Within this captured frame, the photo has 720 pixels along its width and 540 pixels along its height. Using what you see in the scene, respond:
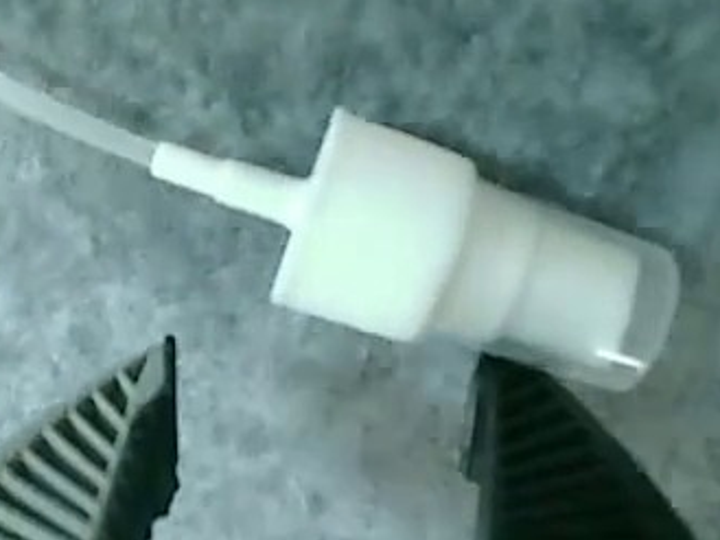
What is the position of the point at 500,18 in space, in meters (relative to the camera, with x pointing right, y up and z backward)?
(0.016, 0.028, -0.112)

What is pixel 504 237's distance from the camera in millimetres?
119

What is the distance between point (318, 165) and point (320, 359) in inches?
1.13

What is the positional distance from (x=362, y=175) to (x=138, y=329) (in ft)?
0.128

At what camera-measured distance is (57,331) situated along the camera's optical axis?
0.133m

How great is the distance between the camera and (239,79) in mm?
117

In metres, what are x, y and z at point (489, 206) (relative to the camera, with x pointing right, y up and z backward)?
(0.015, 0.008, -0.118)

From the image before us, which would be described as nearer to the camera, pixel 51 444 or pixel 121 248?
pixel 51 444

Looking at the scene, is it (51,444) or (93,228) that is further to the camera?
(93,228)

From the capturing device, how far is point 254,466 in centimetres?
14.0

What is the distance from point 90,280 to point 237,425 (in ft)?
0.094

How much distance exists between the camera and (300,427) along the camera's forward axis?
0.137m

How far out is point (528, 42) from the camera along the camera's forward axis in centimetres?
11.3

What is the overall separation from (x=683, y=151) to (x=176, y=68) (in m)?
0.060

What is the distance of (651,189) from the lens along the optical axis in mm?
119

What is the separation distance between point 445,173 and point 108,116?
42mm

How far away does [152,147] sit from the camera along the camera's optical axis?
0.397 feet

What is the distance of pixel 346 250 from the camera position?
119 mm

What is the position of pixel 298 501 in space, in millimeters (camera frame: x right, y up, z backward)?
(-9, -33, -142)

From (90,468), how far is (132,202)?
0.038m
